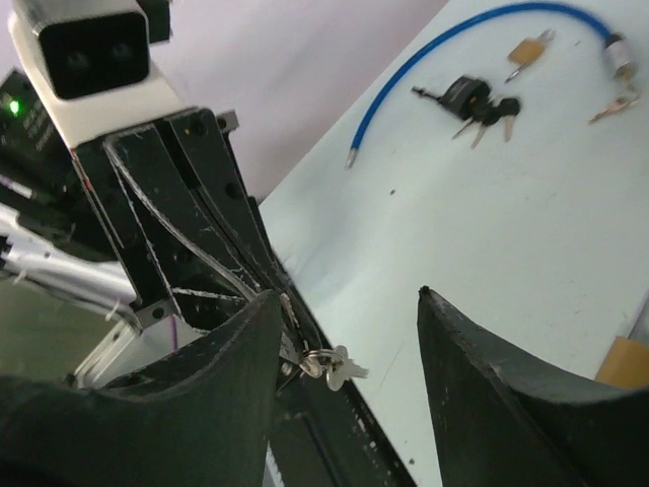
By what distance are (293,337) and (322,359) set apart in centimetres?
1.5

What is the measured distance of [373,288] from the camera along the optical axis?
0.545m

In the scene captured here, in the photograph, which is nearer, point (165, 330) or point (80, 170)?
point (80, 170)

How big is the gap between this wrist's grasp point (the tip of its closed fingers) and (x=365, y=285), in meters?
0.410

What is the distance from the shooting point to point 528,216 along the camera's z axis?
455mm

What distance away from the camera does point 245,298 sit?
0.624ft

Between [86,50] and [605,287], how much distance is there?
416mm

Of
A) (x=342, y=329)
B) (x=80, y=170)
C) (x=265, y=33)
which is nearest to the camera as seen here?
(x=80, y=170)

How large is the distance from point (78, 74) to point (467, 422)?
0.197m

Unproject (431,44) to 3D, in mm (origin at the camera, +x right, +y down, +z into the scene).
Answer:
(171, -318, 685)

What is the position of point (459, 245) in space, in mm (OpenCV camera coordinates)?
(156, 2, 494)

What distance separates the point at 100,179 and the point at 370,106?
1.891 feet

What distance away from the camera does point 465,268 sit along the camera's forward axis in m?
0.475

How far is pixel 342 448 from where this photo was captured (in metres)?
0.464

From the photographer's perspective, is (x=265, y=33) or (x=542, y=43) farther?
(x=265, y=33)

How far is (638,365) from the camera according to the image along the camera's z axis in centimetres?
32.2

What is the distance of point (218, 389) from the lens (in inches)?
2.94

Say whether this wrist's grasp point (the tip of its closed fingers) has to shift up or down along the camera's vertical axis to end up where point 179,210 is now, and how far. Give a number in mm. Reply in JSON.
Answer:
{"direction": "up", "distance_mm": 32}

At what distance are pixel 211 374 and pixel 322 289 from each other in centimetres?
52.5

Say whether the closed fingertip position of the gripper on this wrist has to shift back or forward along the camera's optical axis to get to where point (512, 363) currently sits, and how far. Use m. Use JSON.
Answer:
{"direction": "back", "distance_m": 0.069}

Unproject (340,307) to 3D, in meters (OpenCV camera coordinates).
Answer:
(0.021, 0.084, 0.566)

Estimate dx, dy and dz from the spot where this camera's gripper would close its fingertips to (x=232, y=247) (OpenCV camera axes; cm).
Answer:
(-4.8, -1.6, 4.2)

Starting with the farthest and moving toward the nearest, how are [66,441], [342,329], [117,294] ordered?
1. [117,294]
2. [342,329]
3. [66,441]

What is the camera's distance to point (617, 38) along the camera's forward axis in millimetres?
461

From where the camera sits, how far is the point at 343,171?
69.1 cm

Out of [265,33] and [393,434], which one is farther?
[265,33]

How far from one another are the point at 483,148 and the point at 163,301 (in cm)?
44.6
